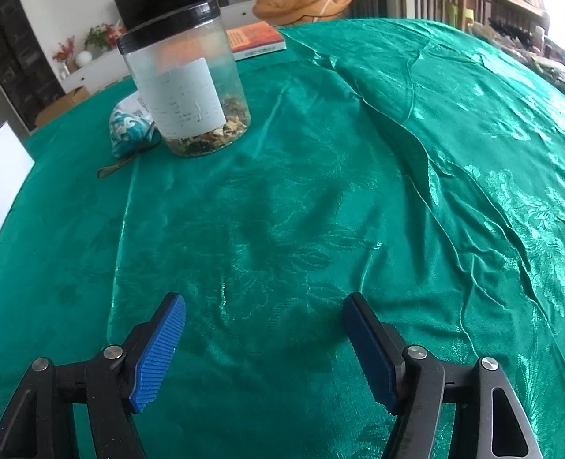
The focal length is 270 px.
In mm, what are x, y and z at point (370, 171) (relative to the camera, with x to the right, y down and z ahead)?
(59, -38, 173)

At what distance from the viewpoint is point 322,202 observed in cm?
16.3

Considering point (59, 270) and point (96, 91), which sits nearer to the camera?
point (59, 270)

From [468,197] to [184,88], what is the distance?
207 millimetres

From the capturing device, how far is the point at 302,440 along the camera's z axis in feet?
0.292

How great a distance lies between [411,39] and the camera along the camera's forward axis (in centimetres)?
35.2

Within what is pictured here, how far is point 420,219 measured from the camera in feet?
0.471

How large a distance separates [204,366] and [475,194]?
0.189 meters

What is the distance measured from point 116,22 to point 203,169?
3024 millimetres

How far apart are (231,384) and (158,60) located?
0.199 metres

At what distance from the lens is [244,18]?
2023 mm

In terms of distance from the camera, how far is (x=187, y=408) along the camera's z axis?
4.04 inches

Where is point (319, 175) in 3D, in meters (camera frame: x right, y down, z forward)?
(0.024, -0.035, 0.177)

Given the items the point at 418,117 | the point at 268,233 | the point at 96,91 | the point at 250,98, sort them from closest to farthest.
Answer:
the point at 268,233, the point at 418,117, the point at 250,98, the point at 96,91

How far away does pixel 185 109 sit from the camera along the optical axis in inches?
7.01

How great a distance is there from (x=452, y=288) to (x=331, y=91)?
214 mm

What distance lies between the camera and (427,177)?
0.155 meters

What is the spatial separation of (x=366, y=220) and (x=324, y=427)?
110 millimetres

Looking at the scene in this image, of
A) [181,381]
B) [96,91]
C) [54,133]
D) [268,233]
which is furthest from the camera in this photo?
[96,91]

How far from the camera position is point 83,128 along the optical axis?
0.330 meters

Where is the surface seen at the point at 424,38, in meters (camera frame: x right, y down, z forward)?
(0.266, -0.341, 0.353)

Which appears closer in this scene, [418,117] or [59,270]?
[59,270]

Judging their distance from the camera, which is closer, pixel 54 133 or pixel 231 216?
pixel 231 216
